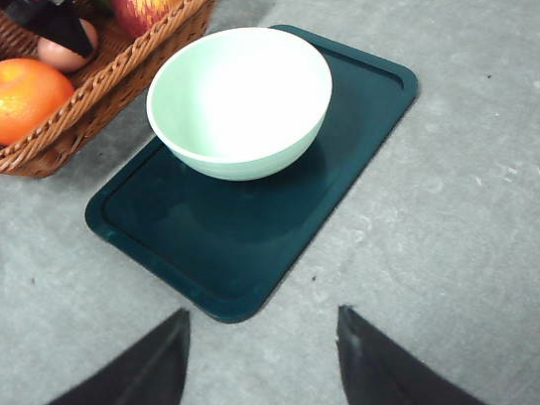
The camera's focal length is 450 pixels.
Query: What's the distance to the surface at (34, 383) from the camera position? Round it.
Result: about 29 cm
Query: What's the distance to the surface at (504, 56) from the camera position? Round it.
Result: about 41 cm
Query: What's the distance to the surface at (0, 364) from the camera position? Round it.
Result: about 30 cm
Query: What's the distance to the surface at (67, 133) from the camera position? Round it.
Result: about 35 cm
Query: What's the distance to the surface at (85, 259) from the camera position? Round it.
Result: about 33 cm
